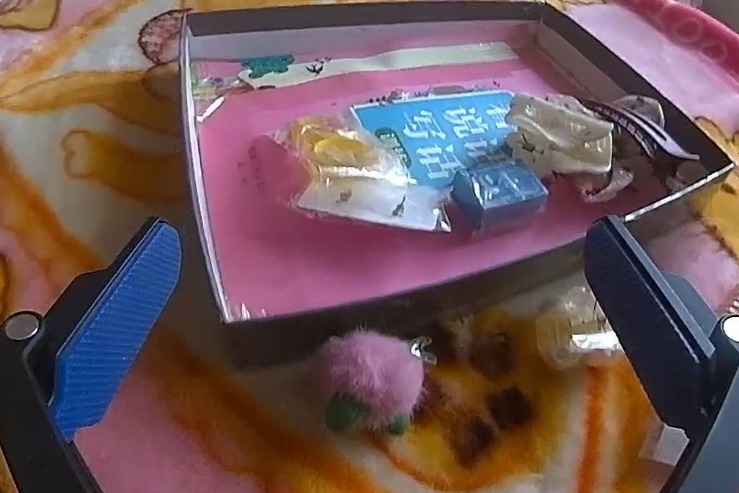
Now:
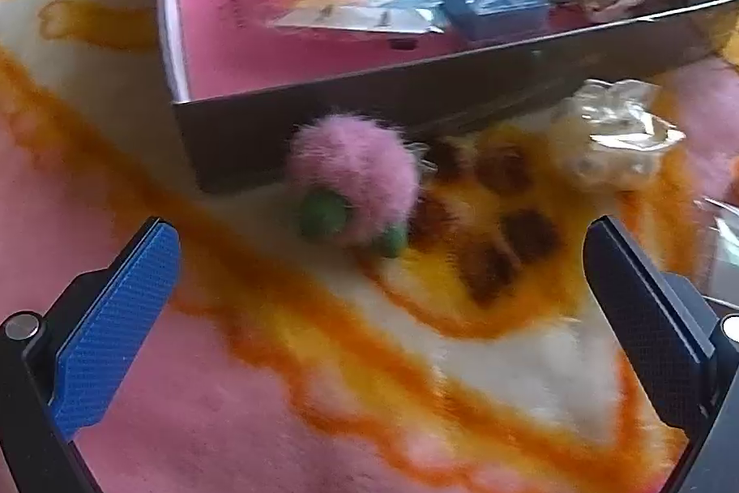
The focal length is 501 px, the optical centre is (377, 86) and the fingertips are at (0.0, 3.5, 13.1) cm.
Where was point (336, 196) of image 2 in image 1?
[359, 403]
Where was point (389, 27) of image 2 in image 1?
[401, 219]
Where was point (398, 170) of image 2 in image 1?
[410, 383]
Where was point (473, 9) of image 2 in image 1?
[480, 200]
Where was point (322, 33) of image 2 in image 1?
[340, 220]
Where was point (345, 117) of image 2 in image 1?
[367, 333]
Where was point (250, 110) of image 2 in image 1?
[286, 325]
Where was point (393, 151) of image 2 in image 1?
[407, 366]
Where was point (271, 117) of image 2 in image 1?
[303, 327]
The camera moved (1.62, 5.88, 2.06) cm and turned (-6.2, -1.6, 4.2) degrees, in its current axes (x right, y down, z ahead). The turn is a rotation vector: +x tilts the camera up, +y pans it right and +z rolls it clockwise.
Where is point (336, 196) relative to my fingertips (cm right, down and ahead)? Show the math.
In image 1: (359, 403)
Lens distortion: too large to triangulate
Depth ≈ 13.0 cm
Right of the camera = (x − centre x) × depth ÷ focal length = (336 − 377) × 13.0 ÷ 501 = -1.1 cm
Down from the camera = (y − centre y) × depth ÷ focal length = (196 − 86) × 13.0 ÷ 501 = 2.9 cm
Offset = (right, down, depth) − fingertips = (-1.1, 2.9, 13.0) − (0.0, 3.5, 13.1) = (-1.1, -0.6, -0.1) cm
Would closing now pinch that exact spot? yes
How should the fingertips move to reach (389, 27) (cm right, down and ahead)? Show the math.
In image 1: (401, 219)
Lens distortion: small
Without the rotation = (401, 219) rotated by (6.2, 1.6, -4.2) degrees = (422, 160)
Disparity in y = 160 − 27 = 133 px
Pixels from centre = 160 − 86 = 74 px
Depth = (focal length × move down − pixels from centre × move ahead) ÷ disparity = (501 × 5.88 − 74 × 2.06) ÷ 133 = (2945.88 − 152.44) ÷ 133 = 2793.44 ÷ 133 = 21.0 cm
Right of the camera = (x − centre x) × depth ÷ focal length = (389 − 377) × 21.0 ÷ 501 = 0.5 cm
Down from the camera = (y − centre y) × depth ÷ focal length = (27 − 86) × 21.0 ÷ 501 = -2.5 cm
Offset = (right, down, depth) − fingertips = (0.5, -2.5, 21.0) − (0.0, 3.5, 13.1) = (0.5, -6.0, 7.9) cm
Would closing now pinch that exact spot? no
